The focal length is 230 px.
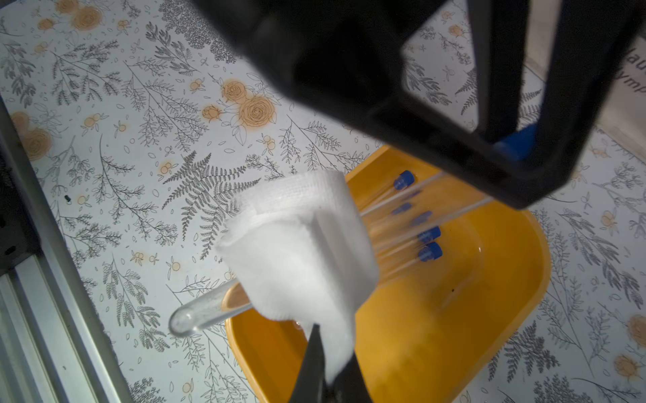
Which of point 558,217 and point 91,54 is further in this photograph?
point 91,54

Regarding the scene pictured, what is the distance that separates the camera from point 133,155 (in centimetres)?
26.7

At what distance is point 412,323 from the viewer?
0.740 ft

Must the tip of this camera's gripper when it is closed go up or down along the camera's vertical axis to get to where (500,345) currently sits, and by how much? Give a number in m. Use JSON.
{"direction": "down", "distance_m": 0.044}

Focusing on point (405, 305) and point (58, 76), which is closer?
point (405, 305)

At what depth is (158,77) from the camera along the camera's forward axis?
0.959 feet

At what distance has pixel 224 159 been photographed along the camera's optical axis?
0.876ft

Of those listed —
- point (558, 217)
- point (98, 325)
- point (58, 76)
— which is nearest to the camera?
point (98, 325)

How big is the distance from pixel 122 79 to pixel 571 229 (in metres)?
0.564

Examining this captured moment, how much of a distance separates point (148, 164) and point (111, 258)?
102 millimetres

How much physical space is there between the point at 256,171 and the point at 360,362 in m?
0.216

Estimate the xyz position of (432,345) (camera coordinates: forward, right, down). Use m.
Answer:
(0.207, 0.097, 0.121)

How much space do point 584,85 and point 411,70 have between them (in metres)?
0.293

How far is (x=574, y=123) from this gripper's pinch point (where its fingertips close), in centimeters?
9.8

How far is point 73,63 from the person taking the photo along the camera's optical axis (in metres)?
0.296

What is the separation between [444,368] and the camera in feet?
0.576

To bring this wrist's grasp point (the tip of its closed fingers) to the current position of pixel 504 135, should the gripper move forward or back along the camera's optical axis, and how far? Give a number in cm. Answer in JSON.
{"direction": "back", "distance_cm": 2.1}

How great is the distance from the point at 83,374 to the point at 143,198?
6.53 inches

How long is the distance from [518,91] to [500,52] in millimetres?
13

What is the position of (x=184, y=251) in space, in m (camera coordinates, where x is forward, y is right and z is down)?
(0.243, -0.152, 0.048)

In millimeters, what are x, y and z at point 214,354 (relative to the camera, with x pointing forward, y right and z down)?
(220, -109, 138)

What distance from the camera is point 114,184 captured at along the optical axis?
0.259m

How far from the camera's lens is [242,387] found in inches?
8.43

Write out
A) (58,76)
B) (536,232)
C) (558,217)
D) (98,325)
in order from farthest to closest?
(58,76)
(558,217)
(98,325)
(536,232)

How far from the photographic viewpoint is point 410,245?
24.1 cm

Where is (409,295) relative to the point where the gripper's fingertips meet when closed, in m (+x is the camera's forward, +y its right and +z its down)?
(0.136, 0.085, 0.037)

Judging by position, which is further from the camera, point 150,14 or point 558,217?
point 150,14
